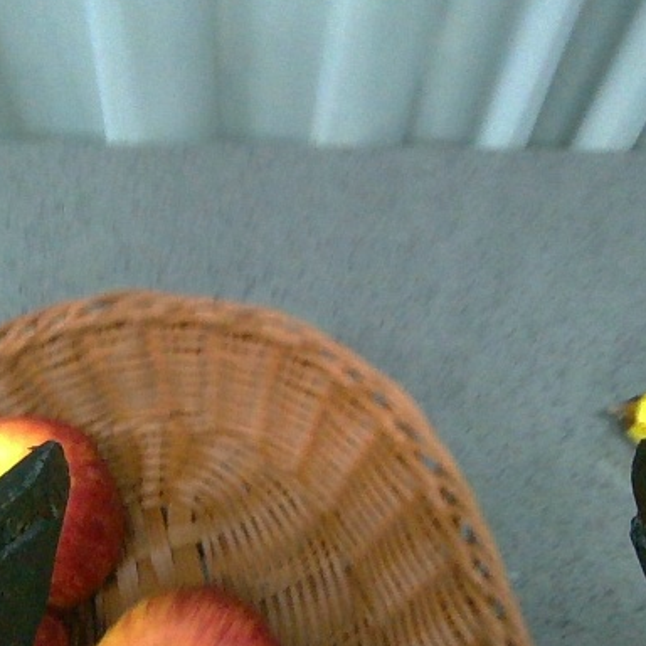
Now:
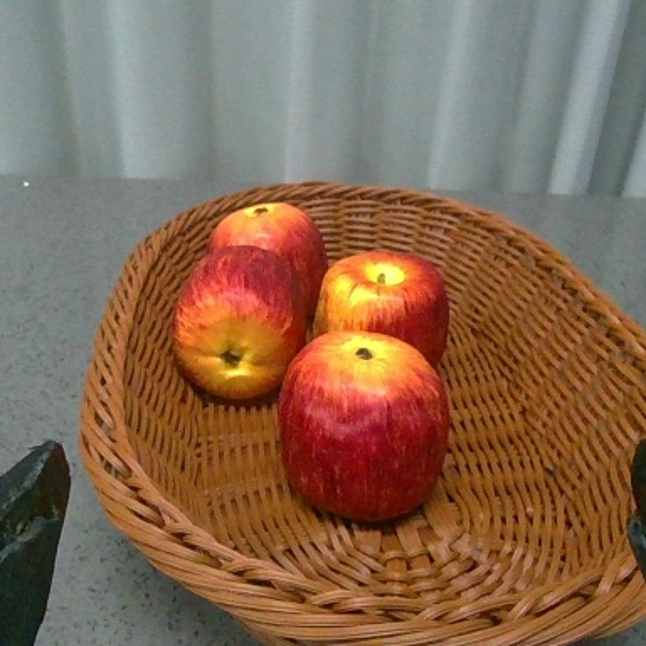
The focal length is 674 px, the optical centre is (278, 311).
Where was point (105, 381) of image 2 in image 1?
out of view
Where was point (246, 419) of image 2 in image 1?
out of view
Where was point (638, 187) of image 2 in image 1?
[595, 136]
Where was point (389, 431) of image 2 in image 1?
out of view
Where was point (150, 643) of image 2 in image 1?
out of view
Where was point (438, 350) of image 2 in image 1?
out of view
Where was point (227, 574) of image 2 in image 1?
out of view
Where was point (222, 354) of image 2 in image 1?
out of view
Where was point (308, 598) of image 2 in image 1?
out of view
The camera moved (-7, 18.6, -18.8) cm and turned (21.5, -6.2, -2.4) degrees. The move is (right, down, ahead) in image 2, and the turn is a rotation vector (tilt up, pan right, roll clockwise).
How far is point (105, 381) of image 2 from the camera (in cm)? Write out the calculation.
Match in image 1: out of view, so can't triangulate
Depth ≈ 25.7 cm
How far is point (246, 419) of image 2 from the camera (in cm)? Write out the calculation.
Match in image 1: out of view, so can't triangulate
Depth ≈ 32.4 cm
